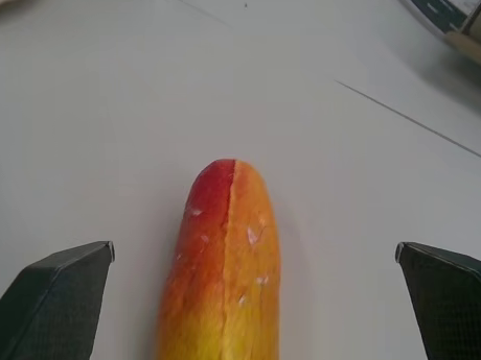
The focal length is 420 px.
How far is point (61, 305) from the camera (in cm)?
7.1
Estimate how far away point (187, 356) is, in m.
0.127
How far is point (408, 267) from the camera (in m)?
0.097
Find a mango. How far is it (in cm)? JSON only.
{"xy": [215, 313], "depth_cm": 13.1}
